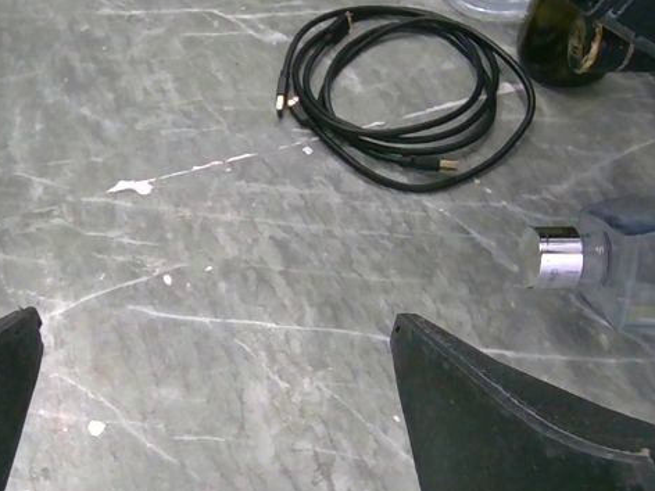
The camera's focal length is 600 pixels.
1. How do pixel (494, 174) and pixel (99, 479) compare, which is closer to the camera?
pixel (99, 479)
2. how far is it pixel (247, 377) to pixel (602, 262)
(Unit: centimetres)
20.6
3. Estimate the distance between the camera and pixel (211, 89). (Unit: centimetres)
48.1
4. Depth of pixel (247, 377) from the viewer, in centimetres?
37.2
5. How far away from the viewer does pixel (503, 389) sit, in centimetres?
9.9
6. From this vantage point, how far off is pixel (378, 304), in centimetres?
39.9
7. Estimate the camera's range to pixel (602, 262). (Unit: centimetres)
32.5
8. How far does pixel (99, 479) sit from pixel (211, 89), in centimetres?
30.4
